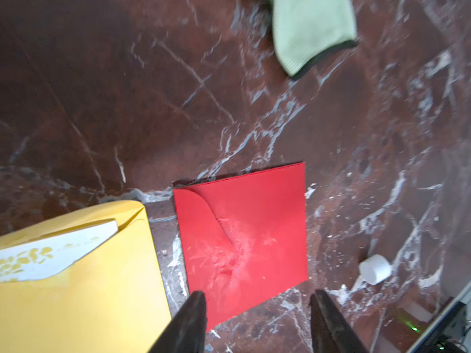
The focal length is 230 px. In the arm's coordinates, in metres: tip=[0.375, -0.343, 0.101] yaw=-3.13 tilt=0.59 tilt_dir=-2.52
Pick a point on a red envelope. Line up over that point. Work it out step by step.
Red envelope: pixel (242, 217)
Going straight down, the gripper lands at: (206, 233)
Gap right in the image ≈ 0.029 m
Gap up in the image ≈ 0.007 m
Image right, in the arm's axes = (cos(yaw), sin(yaw)) = (cos(-3.13), sin(-3.13)) = (-1.000, -0.012)
Image up, in the arm's axes = (-sin(yaw), cos(yaw)) = (0.012, -1.000)
Move = gap right * image right + gap up * image up = 0.029 * (-1.000, -0.012) + 0.007 * (0.012, -1.000) = (-0.029, -0.007) m
Target = tip + move = (0.375, -0.343) + (-0.029, -0.007) = (0.346, -0.350) m
Length of the move = sqrt((-0.029)^2 + (-0.007)^2) = 0.030 m
Lined up before moving (within 0.02 m)? 0.030 >= 0.02, so no
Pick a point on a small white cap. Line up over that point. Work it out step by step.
Small white cap: pixel (376, 270)
Going straight down, the gripper lands at: (206, 233)
Gap right in the image ≈ 0.175 m
Gap up in the image ≈ -0.067 m
Image right, in the arm's axes = (cos(yaw), sin(yaw)) = (cos(-3.13), sin(-3.13)) = (-1.000, -0.012)
Image up, in the arm's axes = (-sin(yaw), cos(yaw)) = (0.012, -1.000)
Move = gap right * image right + gap up * image up = 0.175 * (-1.000, -0.012) + (-0.067) * (0.012, -1.000) = (-0.176, 0.065) m
Target = tip + move = (0.375, -0.343) + (-0.176, 0.065) = (0.199, -0.278) m
Length of the move = sqrt((-0.176)^2 + 0.065^2) = 0.188 m
Lined up before moving (within 0.02 m)? 0.188 >= 0.02, so no
